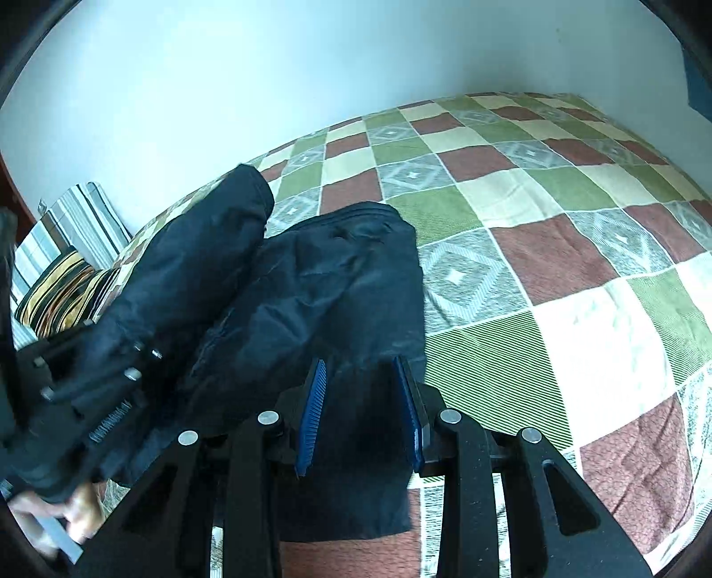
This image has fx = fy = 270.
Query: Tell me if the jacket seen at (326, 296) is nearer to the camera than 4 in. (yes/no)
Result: no
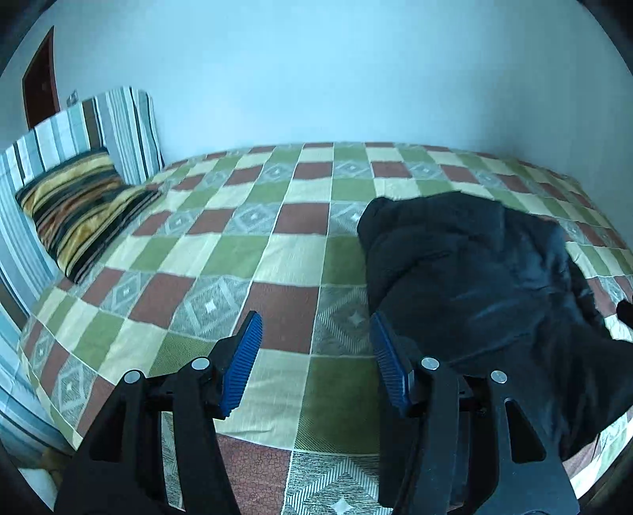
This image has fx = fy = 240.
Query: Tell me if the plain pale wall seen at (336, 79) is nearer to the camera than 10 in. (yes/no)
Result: no
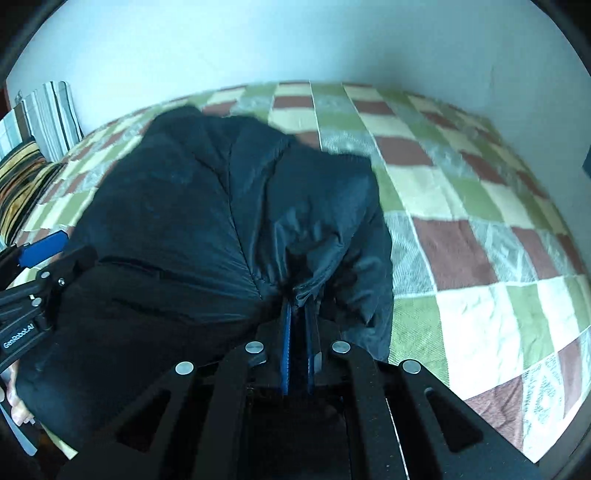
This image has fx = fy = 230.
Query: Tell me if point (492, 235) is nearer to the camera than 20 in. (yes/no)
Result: yes
